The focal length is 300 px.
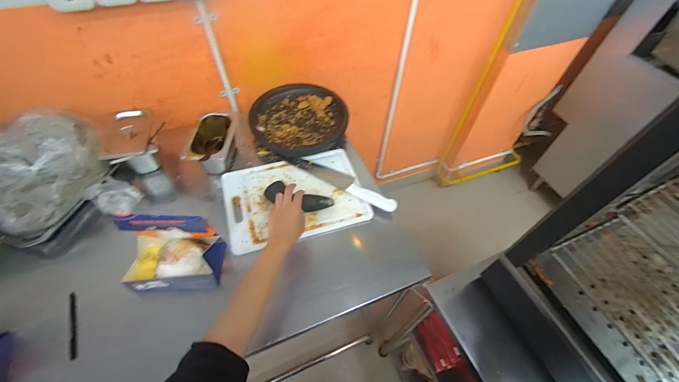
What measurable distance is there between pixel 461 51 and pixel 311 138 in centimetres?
73.9

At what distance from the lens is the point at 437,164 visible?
1755 millimetres

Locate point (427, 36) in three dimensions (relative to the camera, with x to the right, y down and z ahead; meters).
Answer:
(0.317, -0.557, 1.090)

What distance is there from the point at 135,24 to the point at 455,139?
138.4 centimetres

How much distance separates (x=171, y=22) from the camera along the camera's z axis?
769mm

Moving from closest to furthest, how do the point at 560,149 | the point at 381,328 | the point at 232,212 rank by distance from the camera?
the point at 232,212, the point at 381,328, the point at 560,149

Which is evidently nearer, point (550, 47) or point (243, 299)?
point (243, 299)

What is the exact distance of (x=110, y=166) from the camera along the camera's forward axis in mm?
763

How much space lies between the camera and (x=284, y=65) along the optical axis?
971 millimetres

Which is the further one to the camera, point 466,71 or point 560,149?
point 560,149

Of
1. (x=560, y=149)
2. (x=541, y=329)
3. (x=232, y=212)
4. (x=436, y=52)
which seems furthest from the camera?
(x=560, y=149)

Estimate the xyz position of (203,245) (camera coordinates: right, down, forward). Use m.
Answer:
(-0.302, 0.122, 0.671)

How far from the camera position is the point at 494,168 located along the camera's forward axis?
1.878 m

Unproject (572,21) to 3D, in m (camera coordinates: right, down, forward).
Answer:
(0.933, -0.678, 1.211)

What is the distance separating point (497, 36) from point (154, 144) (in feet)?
3.981

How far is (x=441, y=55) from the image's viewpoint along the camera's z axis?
3.860ft

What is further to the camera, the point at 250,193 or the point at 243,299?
the point at 250,193

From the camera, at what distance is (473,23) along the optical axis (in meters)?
1.086

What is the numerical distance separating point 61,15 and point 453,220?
6.279 ft

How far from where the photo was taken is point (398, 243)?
199.8 cm

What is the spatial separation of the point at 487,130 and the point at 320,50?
1.005m

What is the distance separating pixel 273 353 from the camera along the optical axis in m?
1.219

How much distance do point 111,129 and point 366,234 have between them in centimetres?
149.4
